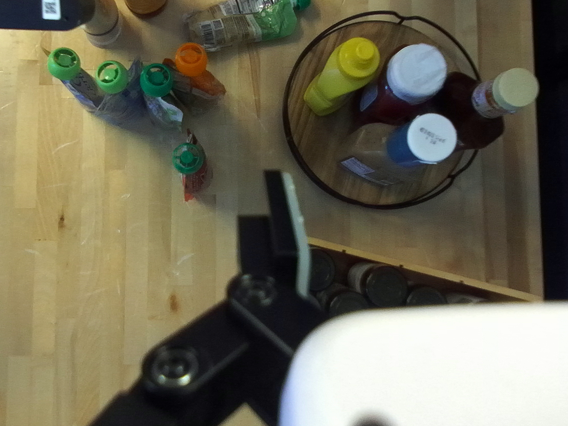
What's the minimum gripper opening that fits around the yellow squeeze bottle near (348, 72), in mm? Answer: 41 millimetres
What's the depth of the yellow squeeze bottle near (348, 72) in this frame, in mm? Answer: 527 millimetres
